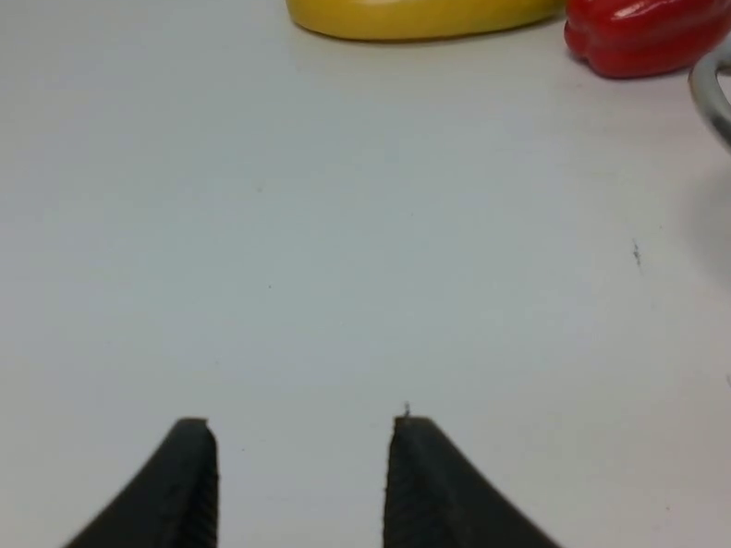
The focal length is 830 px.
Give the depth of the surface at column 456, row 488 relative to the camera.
Approx. 9.5 cm
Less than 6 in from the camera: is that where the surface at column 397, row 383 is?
No
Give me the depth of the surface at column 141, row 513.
Approx. 8.6 cm
